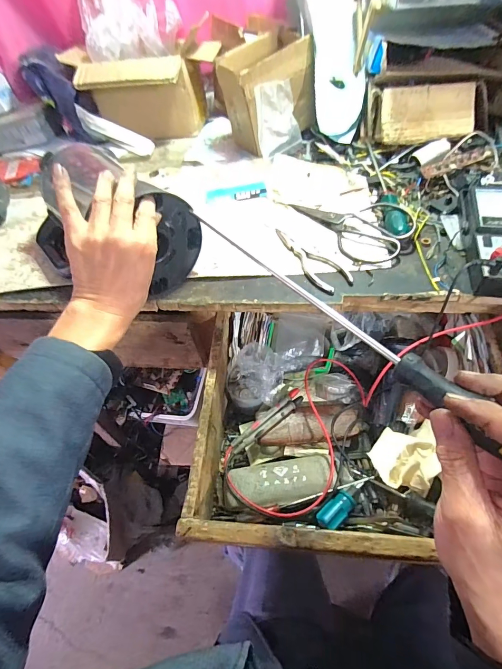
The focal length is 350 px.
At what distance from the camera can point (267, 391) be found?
0.530m

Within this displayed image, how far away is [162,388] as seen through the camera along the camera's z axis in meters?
0.979

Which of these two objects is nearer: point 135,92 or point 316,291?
point 316,291

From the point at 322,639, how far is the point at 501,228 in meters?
0.579

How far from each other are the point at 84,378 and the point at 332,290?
0.990 feet

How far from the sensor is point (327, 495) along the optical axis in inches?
17.90

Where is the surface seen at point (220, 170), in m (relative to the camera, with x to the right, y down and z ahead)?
(-0.058, -0.314, 0.676)

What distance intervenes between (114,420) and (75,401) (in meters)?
0.776

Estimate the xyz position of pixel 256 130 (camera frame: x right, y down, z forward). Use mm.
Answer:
(10, -357, 620)

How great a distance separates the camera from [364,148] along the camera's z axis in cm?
66.2

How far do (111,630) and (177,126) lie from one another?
1.206m

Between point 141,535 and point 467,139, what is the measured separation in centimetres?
118.1

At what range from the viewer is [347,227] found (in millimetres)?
524

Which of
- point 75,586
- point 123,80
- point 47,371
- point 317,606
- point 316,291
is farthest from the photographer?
point 75,586

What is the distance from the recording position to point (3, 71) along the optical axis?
78.6 centimetres

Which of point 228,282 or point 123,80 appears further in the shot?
point 123,80

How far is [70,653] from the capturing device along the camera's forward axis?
0.842m

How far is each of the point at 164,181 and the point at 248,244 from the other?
28.4cm

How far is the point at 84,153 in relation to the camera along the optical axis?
50.1 centimetres

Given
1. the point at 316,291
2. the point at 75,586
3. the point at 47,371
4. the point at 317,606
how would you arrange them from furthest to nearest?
the point at 75,586 > the point at 317,606 > the point at 316,291 > the point at 47,371

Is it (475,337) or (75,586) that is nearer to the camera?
(475,337)

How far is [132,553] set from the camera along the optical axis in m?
0.979

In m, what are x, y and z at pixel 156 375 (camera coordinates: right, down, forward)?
(-0.261, 0.113, 0.978)
